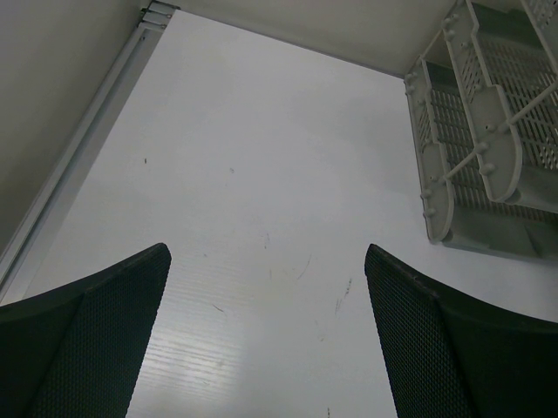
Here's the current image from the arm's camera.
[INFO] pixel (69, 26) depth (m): 0.387
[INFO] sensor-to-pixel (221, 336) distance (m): 0.333
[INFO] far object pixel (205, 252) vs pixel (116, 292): pixel (205, 252)
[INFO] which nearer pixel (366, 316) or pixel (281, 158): pixel (366, 316)
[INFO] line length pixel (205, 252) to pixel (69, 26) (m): 0.302
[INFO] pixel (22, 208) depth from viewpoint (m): 0.369
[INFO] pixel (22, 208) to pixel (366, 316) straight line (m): 0.395
